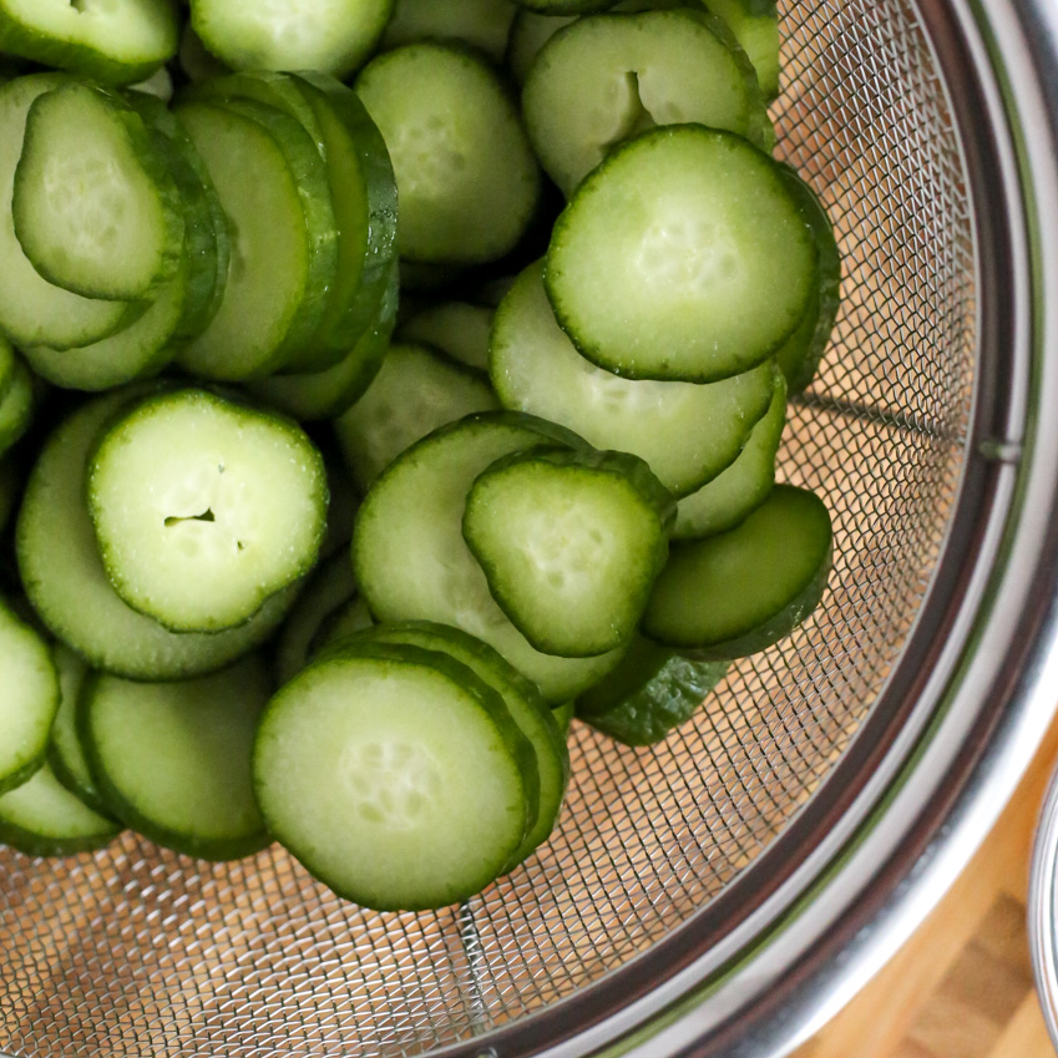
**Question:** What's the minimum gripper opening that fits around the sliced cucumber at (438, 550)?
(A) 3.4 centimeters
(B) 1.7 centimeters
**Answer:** A

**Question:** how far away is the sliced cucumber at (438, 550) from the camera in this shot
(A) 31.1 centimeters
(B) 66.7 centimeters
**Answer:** A

